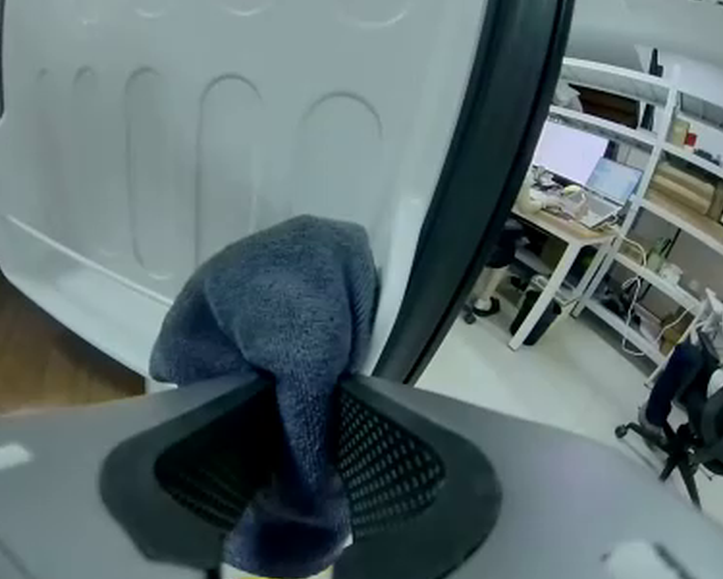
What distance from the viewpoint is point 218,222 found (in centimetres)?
15.5

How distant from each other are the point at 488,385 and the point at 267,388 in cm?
178.7

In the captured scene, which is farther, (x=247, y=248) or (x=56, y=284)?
(x=56, y=284)

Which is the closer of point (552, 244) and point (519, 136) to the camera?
point (519, 136)

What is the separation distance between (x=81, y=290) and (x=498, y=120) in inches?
12.02

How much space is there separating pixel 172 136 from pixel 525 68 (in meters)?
0.18

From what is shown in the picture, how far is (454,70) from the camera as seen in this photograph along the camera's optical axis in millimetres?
94

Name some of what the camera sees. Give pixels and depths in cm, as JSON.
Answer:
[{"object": "cloth", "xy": [274, 325], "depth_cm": 9.7}, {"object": "liner", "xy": [247, 35], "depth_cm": 9.7}]

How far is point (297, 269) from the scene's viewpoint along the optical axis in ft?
0.33

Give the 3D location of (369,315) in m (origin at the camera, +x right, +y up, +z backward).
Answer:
(0.003, -0.010, -0.109)

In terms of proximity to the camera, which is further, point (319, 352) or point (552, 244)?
point (552, 244)

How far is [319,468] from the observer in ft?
0.35

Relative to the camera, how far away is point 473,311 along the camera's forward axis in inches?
79.86

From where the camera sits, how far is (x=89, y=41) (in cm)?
9.1

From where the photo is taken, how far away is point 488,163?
4.38 inches

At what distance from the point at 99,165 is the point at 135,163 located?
1.64 inches

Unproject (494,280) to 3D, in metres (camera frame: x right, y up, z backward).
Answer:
(0.973, 0.042, -2.107)

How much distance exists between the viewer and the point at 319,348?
0.10 metres
